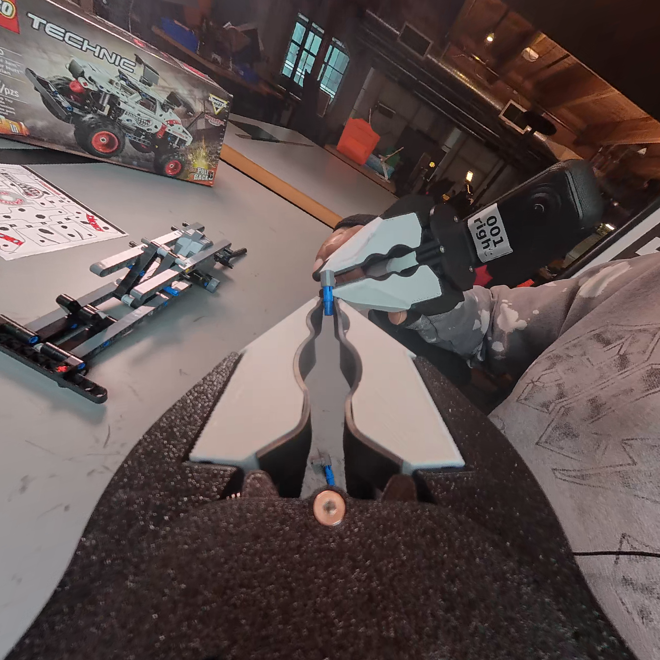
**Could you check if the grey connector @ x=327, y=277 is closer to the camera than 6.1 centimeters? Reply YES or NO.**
NO.

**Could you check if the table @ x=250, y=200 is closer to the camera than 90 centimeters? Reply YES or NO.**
YES.

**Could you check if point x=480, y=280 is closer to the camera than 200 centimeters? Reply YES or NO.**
YES.

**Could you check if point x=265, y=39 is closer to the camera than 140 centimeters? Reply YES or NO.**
NO.

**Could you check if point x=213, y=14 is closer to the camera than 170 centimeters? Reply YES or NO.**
NO.

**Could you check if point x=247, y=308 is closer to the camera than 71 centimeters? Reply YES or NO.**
YES.

